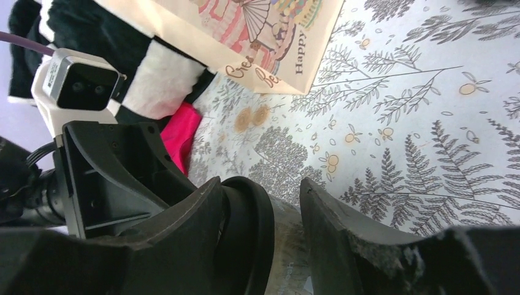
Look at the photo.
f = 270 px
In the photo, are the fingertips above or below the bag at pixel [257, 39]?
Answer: The fingertips appear below the bag at pixel [257, 39] in the photo.
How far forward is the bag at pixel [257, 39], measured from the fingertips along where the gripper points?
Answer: It's 0.173 m.
